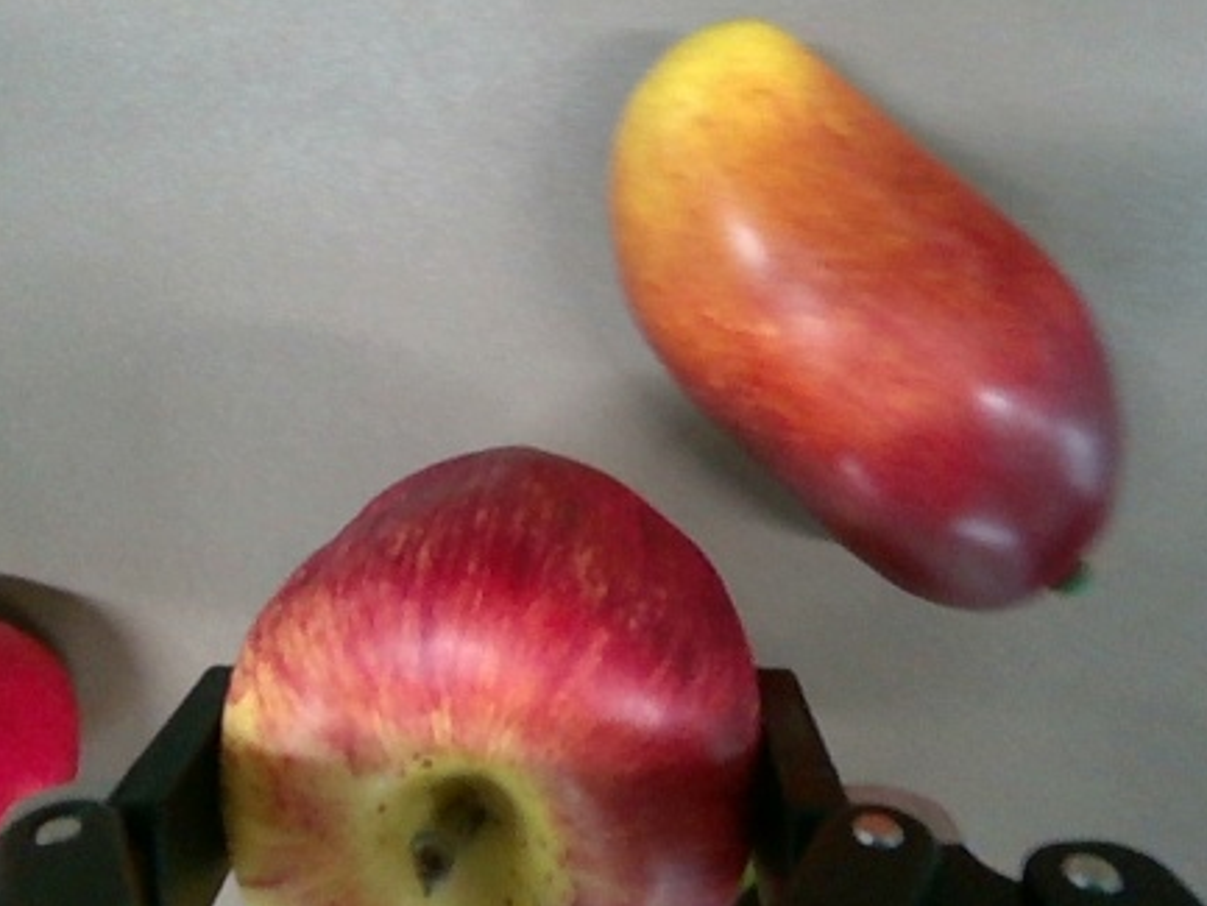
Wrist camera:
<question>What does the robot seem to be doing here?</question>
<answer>It seems to be gripping an apple between its black fingers, perhaps to pick it up or move it.</answer>
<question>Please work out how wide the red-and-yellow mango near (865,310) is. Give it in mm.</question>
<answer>60mm</answer>
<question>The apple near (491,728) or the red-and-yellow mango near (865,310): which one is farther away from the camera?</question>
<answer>the red-and-yellow mango</answer>
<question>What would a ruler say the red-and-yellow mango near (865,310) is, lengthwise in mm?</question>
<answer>115mm</answer>
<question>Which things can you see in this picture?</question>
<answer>An apple, a mango, part of a red object, black gripper fingers, a grey surface</answer>
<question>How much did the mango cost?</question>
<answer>I can't tell its price from a photo.</answer>
